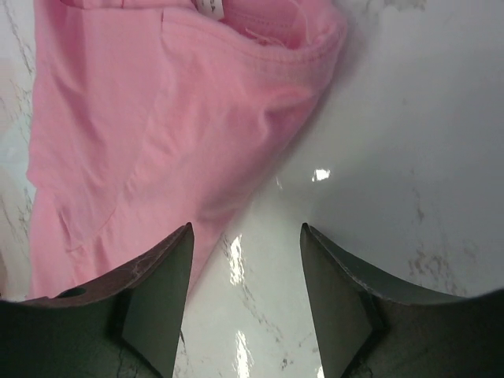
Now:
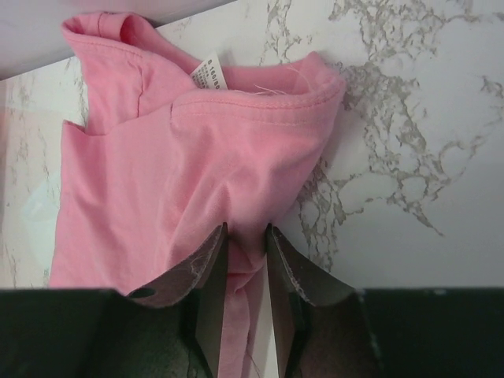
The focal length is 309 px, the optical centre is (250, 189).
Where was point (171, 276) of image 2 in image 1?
on the gripper
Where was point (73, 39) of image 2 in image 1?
out of view
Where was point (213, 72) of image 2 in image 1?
out of view
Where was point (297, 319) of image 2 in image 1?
on the gripper
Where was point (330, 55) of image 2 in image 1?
out of view
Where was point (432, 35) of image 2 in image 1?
out of view
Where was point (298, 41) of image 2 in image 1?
out of view
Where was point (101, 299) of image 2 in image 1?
on the gripper
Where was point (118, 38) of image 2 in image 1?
out of view
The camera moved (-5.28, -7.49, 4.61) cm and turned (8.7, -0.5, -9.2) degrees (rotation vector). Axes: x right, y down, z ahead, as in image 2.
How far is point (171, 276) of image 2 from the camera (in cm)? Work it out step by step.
Match in image 1: it moves with the camera, so can't triangulate
Depth ≈ 8.7 cm
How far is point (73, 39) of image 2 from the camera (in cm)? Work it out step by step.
Match in image 1: out of view, so can't triangulate
Depth ≈ 23.0 cm
